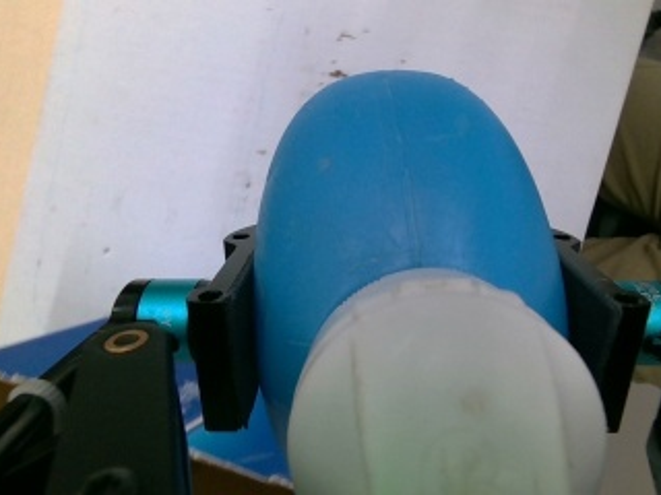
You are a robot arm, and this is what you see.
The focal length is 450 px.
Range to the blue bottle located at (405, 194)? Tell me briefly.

The camera sees the blue bottle located at (405, 194) at a depth of 82 mm.

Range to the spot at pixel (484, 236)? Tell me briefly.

The camera sees the spot at pixel (484, 236) at a depth of 80 mm.

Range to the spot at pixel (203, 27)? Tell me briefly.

The camera sees the spot at pixel (203, 27) at a depth of 398 mm.

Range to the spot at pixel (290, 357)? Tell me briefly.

The camera sees the spot at pixel (290, 357) at a depth of 83 mm.

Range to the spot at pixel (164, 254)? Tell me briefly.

The camera sees the spot at pixel (164, 254) at a depth of 412 mm.

